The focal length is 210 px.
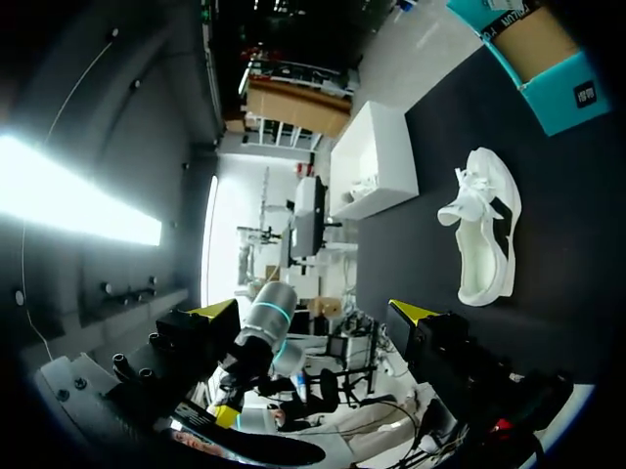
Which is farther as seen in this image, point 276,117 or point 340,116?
point 276,117

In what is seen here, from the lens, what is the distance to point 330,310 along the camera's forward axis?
275.4 cm

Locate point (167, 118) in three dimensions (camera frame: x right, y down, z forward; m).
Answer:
(-2.705, -2.063, 2.720)

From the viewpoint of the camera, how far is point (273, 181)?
4798 mm

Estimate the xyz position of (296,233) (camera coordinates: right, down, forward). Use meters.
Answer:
(-0.193, 0.038, 2.396)

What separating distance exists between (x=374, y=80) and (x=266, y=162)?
131.86 inches

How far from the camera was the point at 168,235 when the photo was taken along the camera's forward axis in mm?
3649

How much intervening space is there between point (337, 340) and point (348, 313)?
18.47 inches

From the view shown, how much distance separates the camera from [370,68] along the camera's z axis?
2260 millimetres

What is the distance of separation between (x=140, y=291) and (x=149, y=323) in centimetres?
71.9

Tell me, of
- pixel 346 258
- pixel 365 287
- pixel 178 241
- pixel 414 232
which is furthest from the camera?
pixel 178 241

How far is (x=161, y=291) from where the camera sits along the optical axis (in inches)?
127.32

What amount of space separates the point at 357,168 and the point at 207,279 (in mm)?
4473

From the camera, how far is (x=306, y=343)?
204.9cm

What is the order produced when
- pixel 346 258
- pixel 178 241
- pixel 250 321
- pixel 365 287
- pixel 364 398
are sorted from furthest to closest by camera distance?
pixel 178 241, pixel 346 258, pixel 364 398, pixel 365 287, pixel 250 321

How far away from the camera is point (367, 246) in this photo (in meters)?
0.812

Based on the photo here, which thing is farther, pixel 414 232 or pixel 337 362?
pixel 337 362

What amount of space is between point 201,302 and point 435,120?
16.877 ft

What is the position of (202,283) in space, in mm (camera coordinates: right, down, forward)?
(-2543, 1245, 4170)

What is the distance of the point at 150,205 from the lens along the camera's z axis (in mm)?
2835

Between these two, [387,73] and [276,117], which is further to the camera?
[276,117]

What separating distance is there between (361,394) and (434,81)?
3226mm

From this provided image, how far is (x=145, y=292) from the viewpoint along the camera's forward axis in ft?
8.482
